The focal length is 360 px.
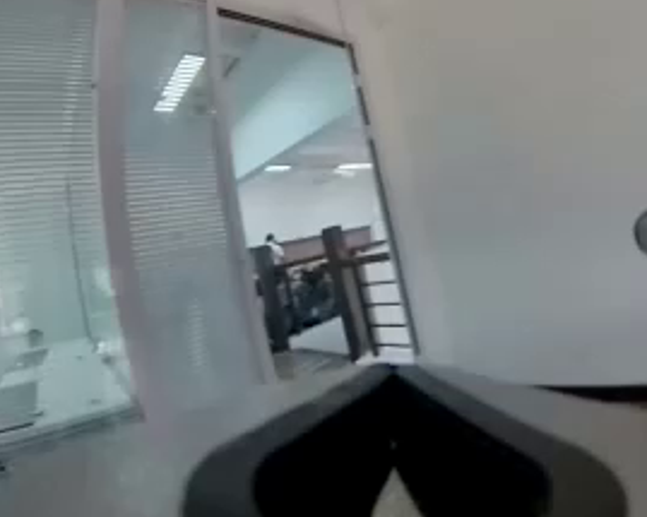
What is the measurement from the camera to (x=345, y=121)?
1810mm

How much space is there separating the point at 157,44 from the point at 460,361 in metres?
2.102

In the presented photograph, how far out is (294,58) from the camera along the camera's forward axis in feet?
5.259

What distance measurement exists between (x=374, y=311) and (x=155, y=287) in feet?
3.415

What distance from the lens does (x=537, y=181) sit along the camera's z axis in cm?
150.3

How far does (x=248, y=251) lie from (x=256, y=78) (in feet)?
2.481

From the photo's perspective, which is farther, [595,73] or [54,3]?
[595,73]

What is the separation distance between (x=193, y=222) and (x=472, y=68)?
5.008ft

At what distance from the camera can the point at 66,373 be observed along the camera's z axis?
0.952m

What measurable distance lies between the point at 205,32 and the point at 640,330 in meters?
2.312

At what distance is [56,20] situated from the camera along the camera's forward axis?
0.897 metres

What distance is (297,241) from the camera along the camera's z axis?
1555 millimetres

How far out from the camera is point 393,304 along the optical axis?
6.172 feet

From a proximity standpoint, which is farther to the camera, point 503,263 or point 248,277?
point 503,263

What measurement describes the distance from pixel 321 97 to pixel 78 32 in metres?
1.121

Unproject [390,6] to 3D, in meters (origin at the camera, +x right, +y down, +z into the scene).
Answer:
(0.383, -1.534, 1.830)

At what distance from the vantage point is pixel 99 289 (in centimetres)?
103.0

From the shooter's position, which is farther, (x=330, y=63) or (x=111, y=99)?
(x=330, y=63)

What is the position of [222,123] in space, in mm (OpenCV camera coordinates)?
(-402, -508, 1321)

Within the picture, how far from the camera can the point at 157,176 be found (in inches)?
45.72

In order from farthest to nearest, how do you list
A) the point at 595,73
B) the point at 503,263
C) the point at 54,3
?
the point at 503,263 > the point at 595,73 > the point at 54,3

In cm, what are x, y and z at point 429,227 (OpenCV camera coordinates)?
(58.4, -16.4, 193.7)

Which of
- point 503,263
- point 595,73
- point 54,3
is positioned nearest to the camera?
point 54,3
